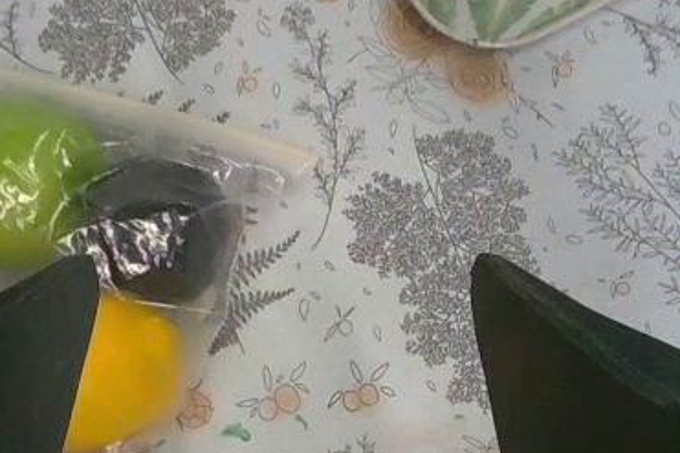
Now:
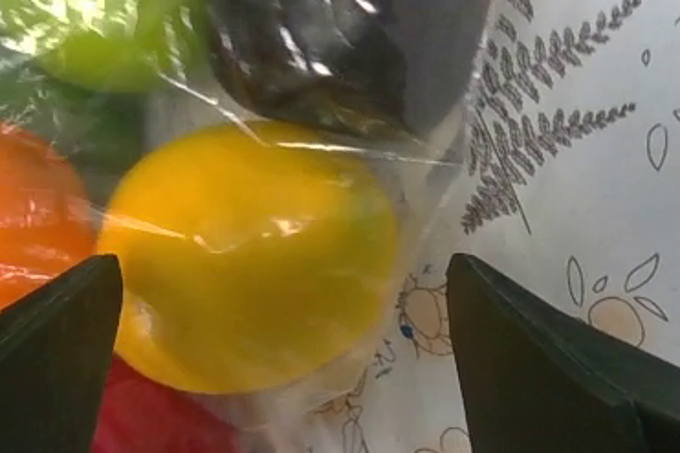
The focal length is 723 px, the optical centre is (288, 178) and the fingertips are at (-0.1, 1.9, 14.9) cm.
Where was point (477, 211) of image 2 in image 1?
[216, 344]
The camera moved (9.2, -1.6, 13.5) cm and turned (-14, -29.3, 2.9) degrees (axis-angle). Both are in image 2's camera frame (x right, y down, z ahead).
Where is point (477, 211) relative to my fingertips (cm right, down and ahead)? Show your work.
Match in image 1: (216, 344)
Lens distortion: small
Without the rotation = (216, 344) rotated by (14, 29.3, -2.9) degrees = (607, 161)
Disparity in x = 607 - 477 = 130 px
Pixels from centre = 607 - 288 = 319 px
Depth = (focal length * move right - pixels from centre * move ahead) / disparity = (723 * 9.2 - 319 * 13.5) / 130 = (6651.6 - 4306.5) / 130 = 2345.1 / 130 = 18.0 cm
Right of the camera = (x - centre x) * depth / focal length = (477 - 288) * 18.0 / 723 = 4.7 cm
Down from the camera = (y - centre y) * depth / focal length = (211 - 178) * 18.0 / 723 = 0.8 cm
Offset = (right, down, depth) - fingertips = (4.7, 0.8, 18.0) - (-0.1, 1.9, 14.9) = (4.8, -1.1, 3.1) cm
Between the fingers? no
